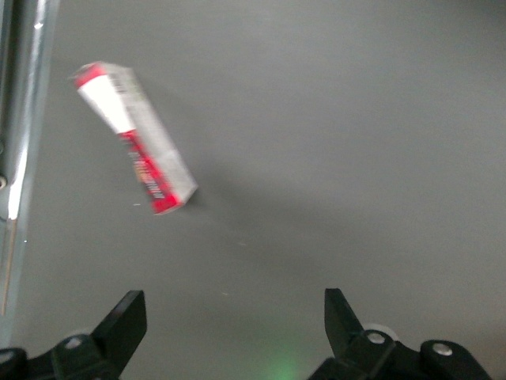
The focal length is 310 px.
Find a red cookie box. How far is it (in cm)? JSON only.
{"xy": [135, 146], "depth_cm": 40.4}
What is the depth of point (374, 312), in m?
0.59
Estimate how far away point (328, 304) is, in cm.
14.2
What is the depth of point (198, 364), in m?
0.65
